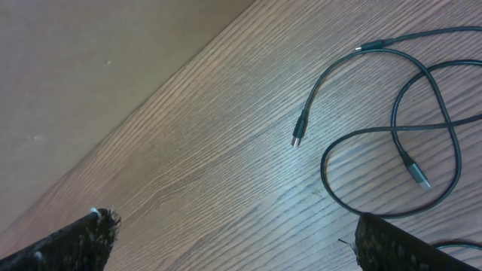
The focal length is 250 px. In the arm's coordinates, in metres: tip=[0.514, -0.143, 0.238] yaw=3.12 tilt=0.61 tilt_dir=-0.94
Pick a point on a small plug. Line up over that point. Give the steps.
Small plug: pixel (298, 132)
Where the gripper would land: (312, 169)
Error right in the picture ≈ -0.017 m
Error up in the picture ≈ 0.048 m
Picture right, in the arm's axes = (cos(yaw), sin(yaw)) = (cos(3.12), sin(3.12)) = (-1.000, 0.022)
Picture up, in the arm's axes = (-sin(yaw), cos(yaw)) = (-0.022, -1.000)
Move = error right * picture right + error up * picture up = -0.017 * (-1.000, 0.022) + 0.048 * (-0.022, -1.000) = (0.016, -0.048) m
Target = tip + move = (0.514, -0.143) + (0.016, -0.048) = (0.530, -0.191) m
Length of the move = sqrt(0.016^2 + (-0.048)^2) = 0.051 m
Lined up already (within 0.02 m)? 0.051 >= 0.02, so no
